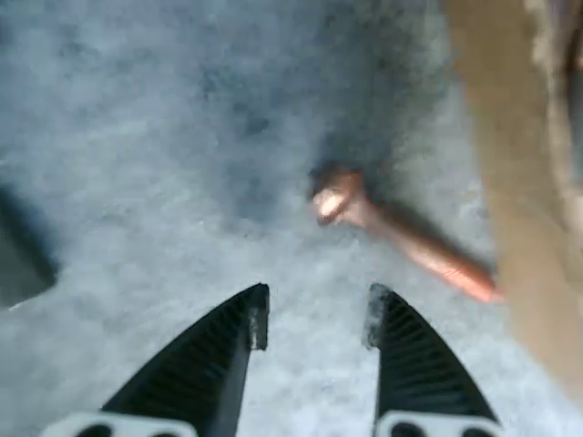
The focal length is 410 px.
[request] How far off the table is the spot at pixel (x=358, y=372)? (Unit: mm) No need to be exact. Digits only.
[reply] 0
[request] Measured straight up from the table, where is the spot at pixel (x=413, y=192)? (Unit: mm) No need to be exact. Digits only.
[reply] 0
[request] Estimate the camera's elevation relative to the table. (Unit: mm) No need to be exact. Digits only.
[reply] 129
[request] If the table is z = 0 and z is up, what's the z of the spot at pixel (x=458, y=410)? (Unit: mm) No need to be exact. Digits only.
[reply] 67
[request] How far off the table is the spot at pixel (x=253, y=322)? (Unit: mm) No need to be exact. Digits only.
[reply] 32
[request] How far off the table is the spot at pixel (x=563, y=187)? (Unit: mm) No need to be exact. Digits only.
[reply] 47
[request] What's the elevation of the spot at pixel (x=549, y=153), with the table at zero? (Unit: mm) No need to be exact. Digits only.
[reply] 45
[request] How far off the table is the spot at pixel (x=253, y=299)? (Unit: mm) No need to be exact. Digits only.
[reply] 29
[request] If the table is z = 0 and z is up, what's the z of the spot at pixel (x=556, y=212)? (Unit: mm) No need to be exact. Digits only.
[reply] 44
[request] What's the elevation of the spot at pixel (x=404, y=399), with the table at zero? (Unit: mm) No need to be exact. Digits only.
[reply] 62
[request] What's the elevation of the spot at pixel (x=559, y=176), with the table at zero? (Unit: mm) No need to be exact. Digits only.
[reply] 47
